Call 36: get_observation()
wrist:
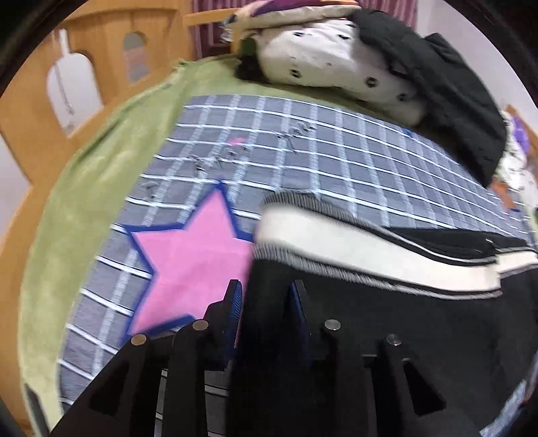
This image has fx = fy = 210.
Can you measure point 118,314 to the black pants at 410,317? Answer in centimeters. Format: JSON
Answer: {"result_cm": 23.3}
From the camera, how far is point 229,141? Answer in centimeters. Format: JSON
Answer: {"result_cm": 25.2}
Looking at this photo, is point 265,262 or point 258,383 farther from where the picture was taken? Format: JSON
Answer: {"result": "point 265,262"}
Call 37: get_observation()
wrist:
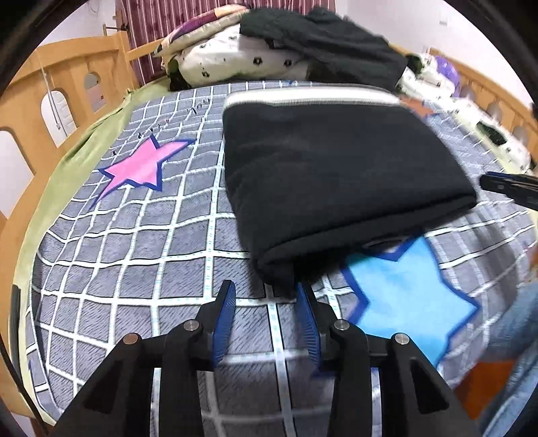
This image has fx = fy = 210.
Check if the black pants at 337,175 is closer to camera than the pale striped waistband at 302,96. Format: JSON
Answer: {"result": true}
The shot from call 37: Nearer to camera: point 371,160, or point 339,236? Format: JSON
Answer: {"result": "point 339,236"}
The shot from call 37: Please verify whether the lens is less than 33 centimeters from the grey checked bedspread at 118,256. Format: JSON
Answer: {"result": true}
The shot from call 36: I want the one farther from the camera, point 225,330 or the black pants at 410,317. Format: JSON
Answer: {"result": "black pants at 410,317"}
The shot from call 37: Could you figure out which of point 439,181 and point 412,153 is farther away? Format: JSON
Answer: {"result": "point 412,153"}
